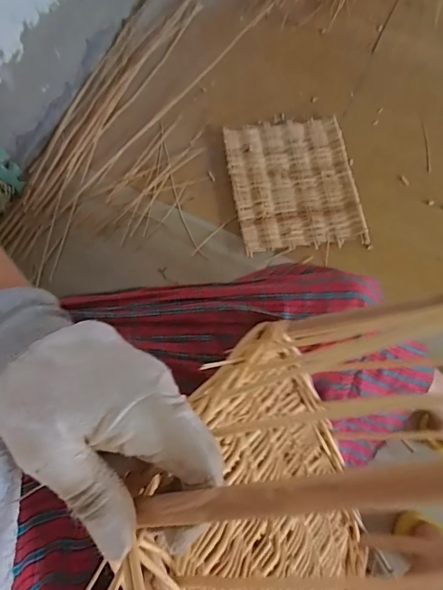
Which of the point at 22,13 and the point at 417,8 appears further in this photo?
the point at 417,8

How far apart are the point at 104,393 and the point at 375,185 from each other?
88.5 centimetres

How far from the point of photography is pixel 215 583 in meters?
0.217

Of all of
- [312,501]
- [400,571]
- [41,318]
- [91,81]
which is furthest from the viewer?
[91,81]

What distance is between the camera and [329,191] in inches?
35.60

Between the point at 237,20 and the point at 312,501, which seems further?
the point at 237,20

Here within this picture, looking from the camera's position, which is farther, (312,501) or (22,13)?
(22,13)

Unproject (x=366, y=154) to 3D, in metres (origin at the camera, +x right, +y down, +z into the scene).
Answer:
(0.336, -0.325, 0.936)

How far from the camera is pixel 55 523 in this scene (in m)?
0.323

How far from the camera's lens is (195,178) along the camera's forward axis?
930 millimetres

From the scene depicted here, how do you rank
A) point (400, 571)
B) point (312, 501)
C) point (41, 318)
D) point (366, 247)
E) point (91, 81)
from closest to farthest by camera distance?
1. point (312, 501)
2. point (41, 318)
3. point (400, 571)
4. point (366, 247)
5. point (91, 81)

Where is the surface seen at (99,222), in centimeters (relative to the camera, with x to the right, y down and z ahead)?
(-27.2, -16.1, 89.9)

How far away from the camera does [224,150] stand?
92.5cm

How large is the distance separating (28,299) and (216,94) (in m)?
0.903

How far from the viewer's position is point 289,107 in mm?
959

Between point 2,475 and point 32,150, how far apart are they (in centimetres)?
86.7

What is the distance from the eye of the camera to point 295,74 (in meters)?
0.974

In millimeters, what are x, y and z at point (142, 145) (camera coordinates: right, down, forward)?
(-183, -347, 940)

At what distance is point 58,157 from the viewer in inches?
37.00

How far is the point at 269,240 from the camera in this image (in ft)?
2.857

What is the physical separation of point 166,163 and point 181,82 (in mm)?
221

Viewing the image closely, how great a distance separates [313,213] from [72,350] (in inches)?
30.23

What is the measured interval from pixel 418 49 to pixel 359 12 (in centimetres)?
17.7
